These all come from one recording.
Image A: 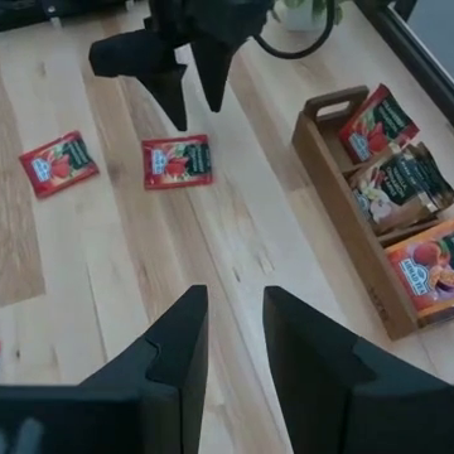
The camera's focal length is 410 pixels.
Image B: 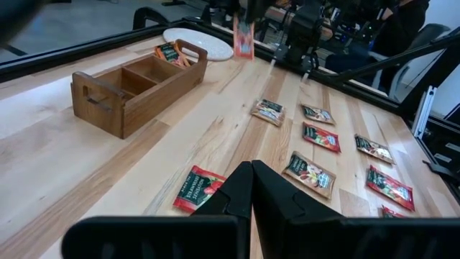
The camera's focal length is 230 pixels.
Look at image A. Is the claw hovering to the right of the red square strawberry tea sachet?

Yes

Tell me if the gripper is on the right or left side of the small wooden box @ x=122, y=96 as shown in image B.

Right

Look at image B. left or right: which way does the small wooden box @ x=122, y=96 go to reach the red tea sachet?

Right

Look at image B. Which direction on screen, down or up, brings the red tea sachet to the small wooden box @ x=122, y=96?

Up

